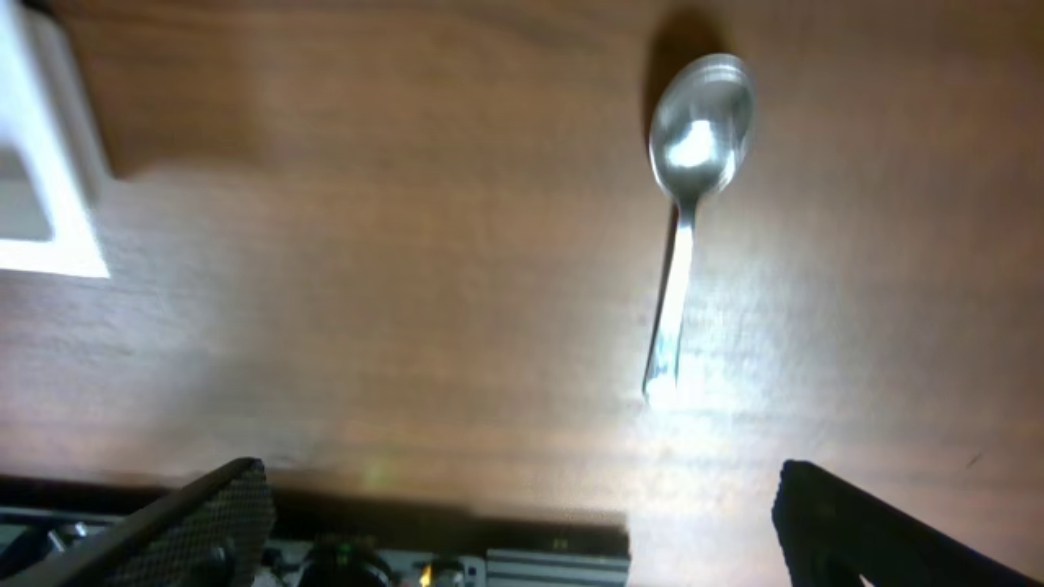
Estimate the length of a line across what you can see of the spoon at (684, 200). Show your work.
Physical size: about 17.7 cm
Endpoints: (642, 388), (717, 54)
Apparent size = sqrt((717 - 642)^2 + (388 - 54)^2) = 342 px
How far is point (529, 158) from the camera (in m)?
0.25
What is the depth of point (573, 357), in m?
0.30
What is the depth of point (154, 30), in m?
0.23
